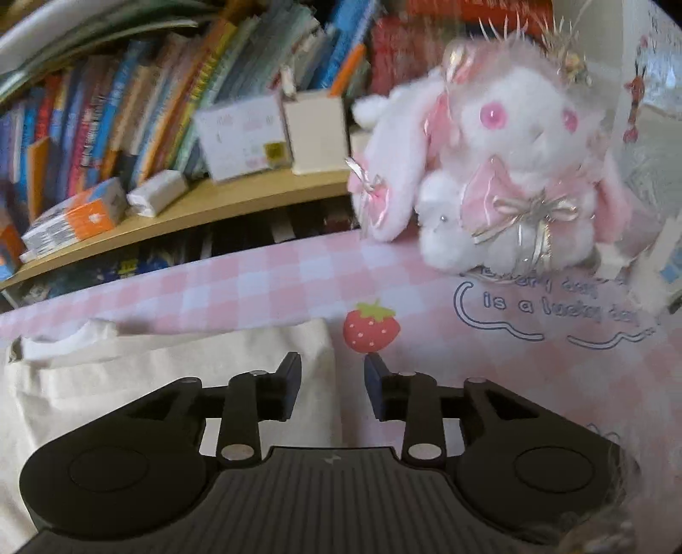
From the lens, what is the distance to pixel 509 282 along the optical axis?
220 millimetres

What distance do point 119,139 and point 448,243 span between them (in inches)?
13.72

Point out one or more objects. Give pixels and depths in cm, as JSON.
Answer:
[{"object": "plush rabbit", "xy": [503, 170], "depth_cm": 17.8}, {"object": "printed strawberry", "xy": [371, 327], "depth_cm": 21.1}]

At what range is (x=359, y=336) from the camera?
0.679 ft

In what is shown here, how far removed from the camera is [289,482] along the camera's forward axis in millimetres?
49

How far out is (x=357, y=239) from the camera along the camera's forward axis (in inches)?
10.82

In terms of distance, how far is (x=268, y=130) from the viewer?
279 mm

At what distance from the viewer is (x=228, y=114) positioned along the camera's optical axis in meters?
0.259

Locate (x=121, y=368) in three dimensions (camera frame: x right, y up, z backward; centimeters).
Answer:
(-14.7, -6.0, -18.4)

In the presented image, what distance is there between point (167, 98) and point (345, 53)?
0.186 meters

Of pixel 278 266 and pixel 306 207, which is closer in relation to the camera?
pixel 278 266

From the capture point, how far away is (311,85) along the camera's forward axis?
274 mm

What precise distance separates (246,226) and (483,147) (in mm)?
253

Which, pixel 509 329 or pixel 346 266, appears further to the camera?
pixel 346 266

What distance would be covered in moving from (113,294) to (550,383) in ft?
1.243

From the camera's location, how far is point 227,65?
0.245m

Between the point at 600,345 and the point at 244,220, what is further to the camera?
the point at 244,220

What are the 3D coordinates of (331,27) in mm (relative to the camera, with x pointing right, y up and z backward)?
(2, 250, -235)
